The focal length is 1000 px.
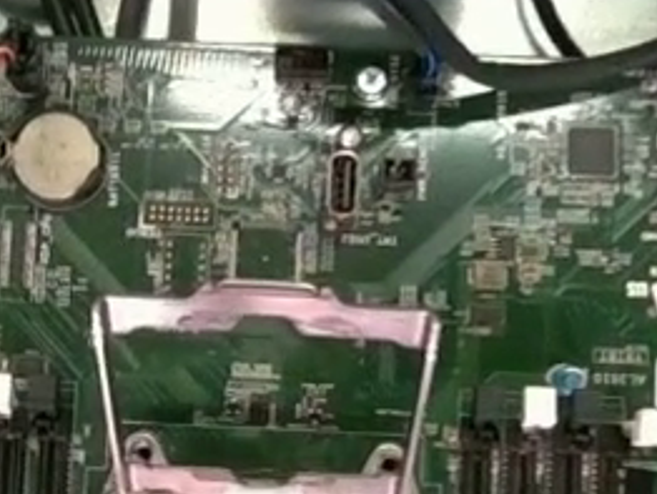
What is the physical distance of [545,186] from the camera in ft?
0.770

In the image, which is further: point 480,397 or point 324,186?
point 324,186

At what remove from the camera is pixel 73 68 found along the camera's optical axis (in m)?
0.234

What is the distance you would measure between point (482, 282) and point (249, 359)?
0.056 m

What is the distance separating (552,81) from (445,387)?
0.073 meters

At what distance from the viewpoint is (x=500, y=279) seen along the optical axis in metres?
0.229

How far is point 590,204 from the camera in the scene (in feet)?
0.769

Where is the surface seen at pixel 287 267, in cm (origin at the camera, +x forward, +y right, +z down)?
(22.9, -1.0, 0.5)

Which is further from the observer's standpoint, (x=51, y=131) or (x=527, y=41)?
(x=527, y=41)

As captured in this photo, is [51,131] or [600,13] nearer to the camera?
[51,131]

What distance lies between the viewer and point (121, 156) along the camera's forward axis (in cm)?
23.1

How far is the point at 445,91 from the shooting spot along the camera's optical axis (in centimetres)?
23.7

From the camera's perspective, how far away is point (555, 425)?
8.41 inches

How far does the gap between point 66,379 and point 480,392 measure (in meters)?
0.092

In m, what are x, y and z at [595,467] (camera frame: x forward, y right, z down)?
(0.218, 0.058, 0.048)

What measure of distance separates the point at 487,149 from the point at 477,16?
40 millimetres

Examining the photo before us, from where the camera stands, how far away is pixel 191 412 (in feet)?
0.727

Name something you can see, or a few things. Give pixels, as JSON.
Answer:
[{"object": "cpu cover", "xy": [262, 314]}]
